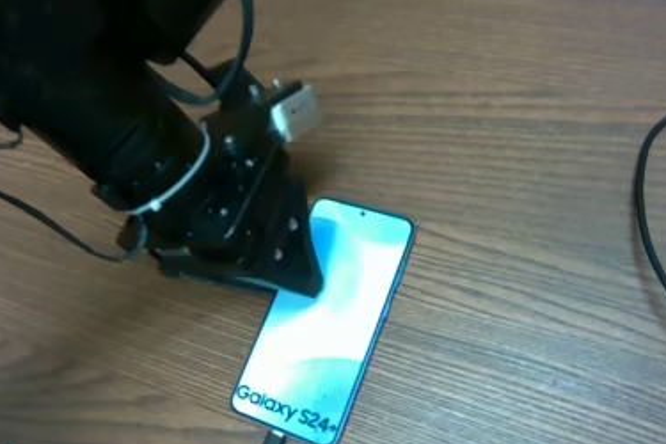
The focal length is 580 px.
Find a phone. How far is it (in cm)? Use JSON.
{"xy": [306, 366], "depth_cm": 36.7}
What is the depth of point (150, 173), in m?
0.267
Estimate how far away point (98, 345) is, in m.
0.412
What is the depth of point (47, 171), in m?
0.480
